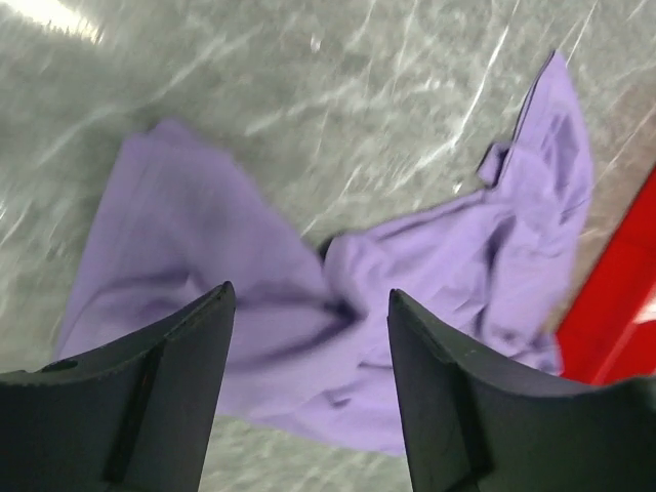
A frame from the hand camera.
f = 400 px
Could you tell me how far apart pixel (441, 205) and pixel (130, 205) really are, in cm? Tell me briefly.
Roughly 24.0 cm in a straight line.

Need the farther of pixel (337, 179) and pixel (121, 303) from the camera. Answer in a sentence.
The farther one is pixel (337, 179).

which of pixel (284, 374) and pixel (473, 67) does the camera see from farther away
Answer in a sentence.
It would be pixel (473, 67).

